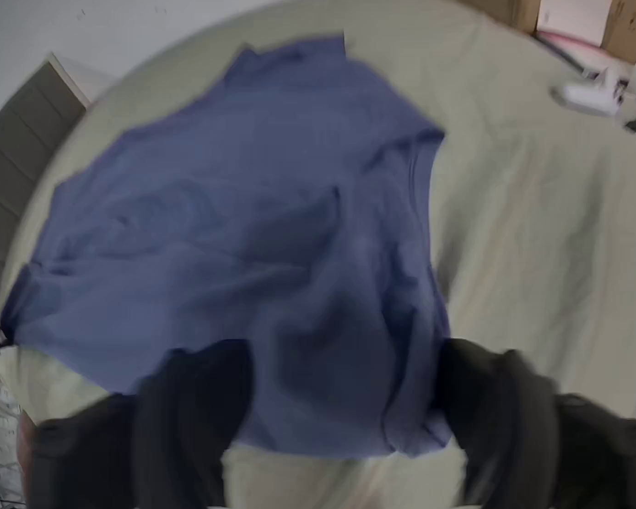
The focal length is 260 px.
**Question:** Which would the camera see as farther away: the point at (408,77) or the point at (501,105)?
(A) the point at (501,105) (B) the point at (408,77)
**Answer:** (B) the point at (408,77)

**Question:** what depth is the point at (244,23) at
(A) 20 in (B) 13 in
**Answer:** (A) 20 in

**Question:** Is the separation between the point at (536,72) and the camera under 5 in?
(A) Yes (B) No
**Answer:** (B) No

**Question:** For the log: distance between the point at (211,196) and the point at (536,72)?
(A) 17 in (B) 11 in (C) 26 in
**Answer:** (A) 17 in

